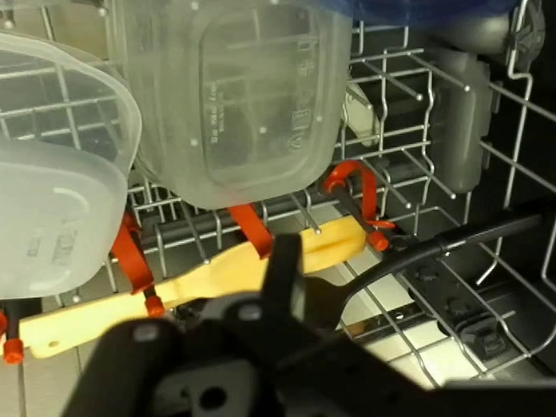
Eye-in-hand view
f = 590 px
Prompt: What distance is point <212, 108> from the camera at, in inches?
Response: It's roughly 14.2in from the lens.

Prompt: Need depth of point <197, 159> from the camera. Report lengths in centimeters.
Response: It's about 37.6cm away.

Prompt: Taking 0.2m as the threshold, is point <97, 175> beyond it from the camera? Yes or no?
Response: Yes

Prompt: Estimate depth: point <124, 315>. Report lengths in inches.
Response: Somewhere near 17.9in.

